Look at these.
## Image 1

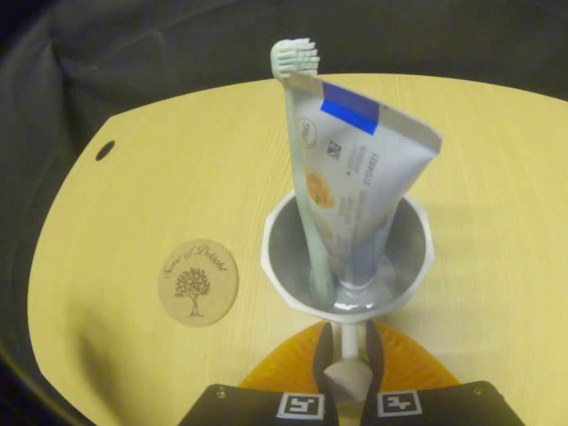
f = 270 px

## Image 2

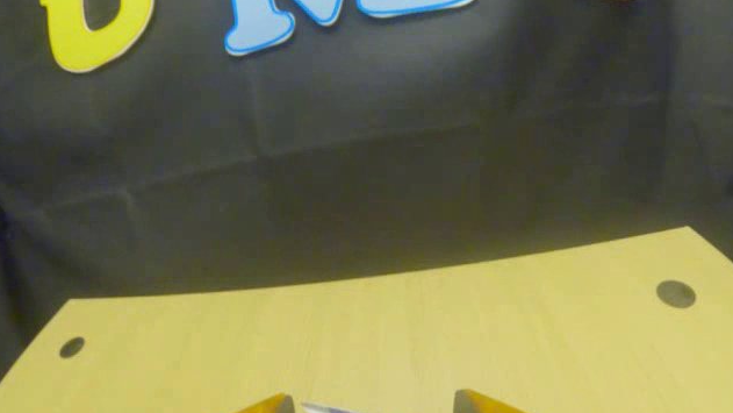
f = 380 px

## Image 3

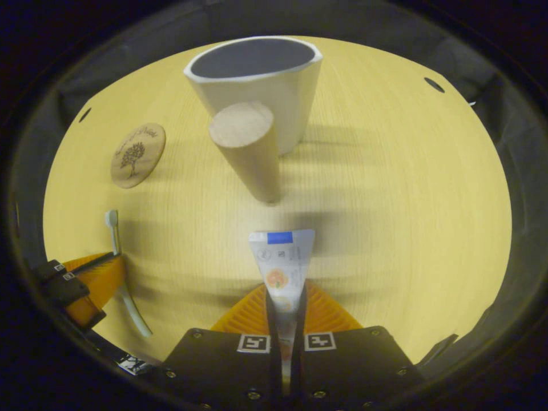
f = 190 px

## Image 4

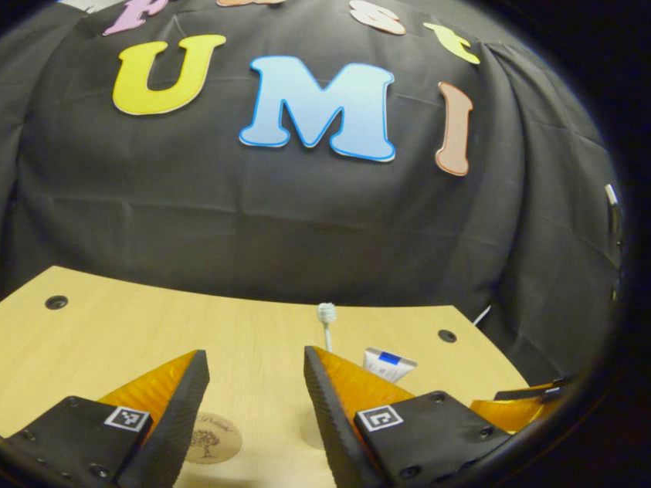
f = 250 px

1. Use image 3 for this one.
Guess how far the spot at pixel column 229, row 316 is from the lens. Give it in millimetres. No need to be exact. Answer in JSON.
{"value_mm": 91}
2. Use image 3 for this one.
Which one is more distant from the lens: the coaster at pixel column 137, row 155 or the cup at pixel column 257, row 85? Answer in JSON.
{"value": "coaster"}
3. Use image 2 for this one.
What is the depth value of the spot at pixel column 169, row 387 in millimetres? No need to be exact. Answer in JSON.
{"value_mm": 318}
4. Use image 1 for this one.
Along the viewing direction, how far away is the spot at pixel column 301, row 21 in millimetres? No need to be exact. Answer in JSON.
{"value_mm": 349}
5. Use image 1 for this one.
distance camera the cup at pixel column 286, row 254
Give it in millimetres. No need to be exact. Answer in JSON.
{"value_mm": 135}
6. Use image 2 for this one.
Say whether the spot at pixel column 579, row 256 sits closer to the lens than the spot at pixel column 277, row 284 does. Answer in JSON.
{"value": true}
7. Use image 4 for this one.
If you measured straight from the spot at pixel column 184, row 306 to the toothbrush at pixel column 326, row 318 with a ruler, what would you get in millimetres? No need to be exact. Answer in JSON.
{"value_mm": 387}
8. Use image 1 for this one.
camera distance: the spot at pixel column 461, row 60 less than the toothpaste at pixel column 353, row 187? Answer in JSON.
{"value": false}
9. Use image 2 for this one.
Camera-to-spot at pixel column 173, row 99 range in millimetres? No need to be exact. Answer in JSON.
{"value_mm": 514}
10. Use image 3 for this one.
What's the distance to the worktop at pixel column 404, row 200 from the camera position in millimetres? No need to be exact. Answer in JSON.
{"value_mm": 148}
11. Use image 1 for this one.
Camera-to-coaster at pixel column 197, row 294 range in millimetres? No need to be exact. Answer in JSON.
{"value_mm": 222}
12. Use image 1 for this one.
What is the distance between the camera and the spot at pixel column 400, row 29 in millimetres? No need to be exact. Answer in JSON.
{"value_mm": 307}
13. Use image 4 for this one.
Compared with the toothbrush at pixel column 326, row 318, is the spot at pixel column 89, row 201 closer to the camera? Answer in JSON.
{"value": false}
